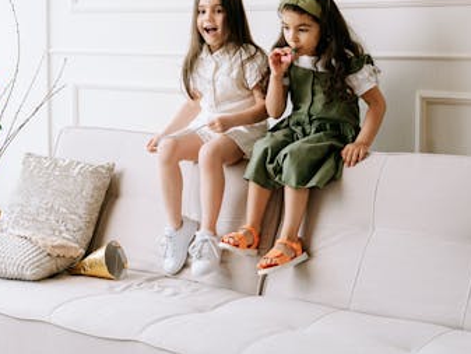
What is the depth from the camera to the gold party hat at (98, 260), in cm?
267.4
